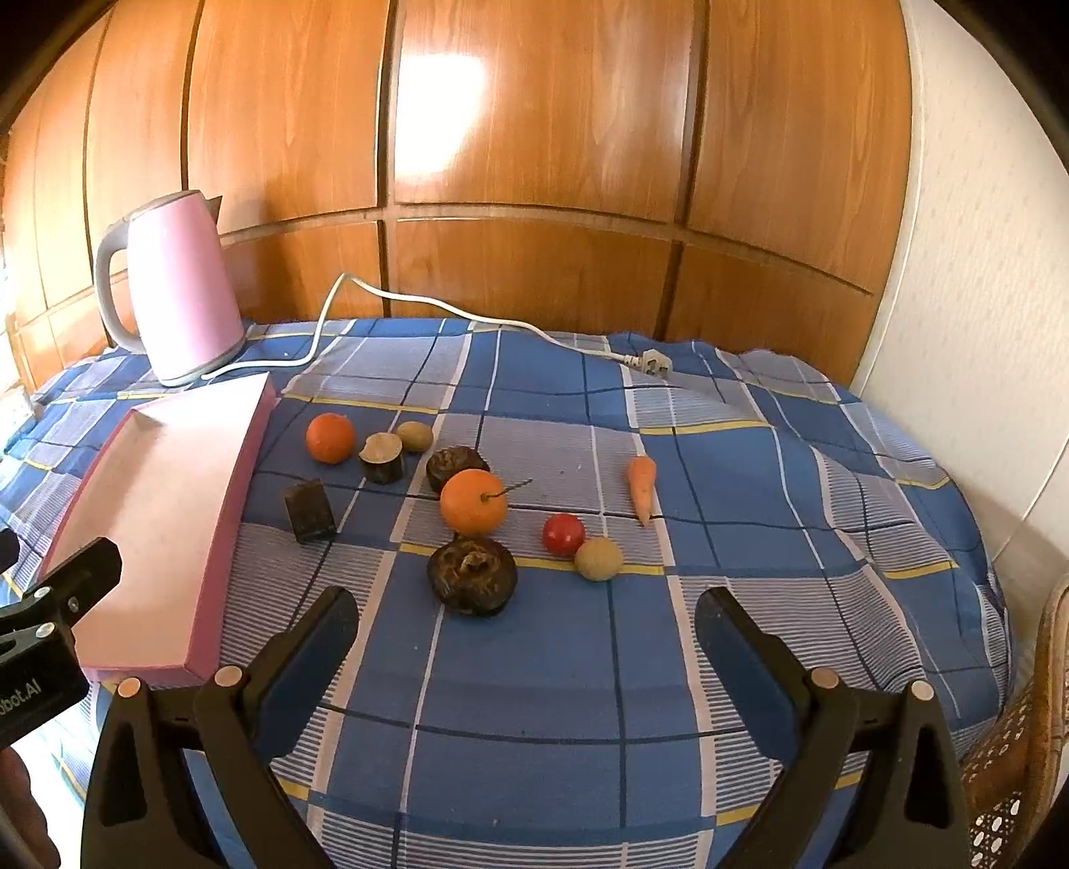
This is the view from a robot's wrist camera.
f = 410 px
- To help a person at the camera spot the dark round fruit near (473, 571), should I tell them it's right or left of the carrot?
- left
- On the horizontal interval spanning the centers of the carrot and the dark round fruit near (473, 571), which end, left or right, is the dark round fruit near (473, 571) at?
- left
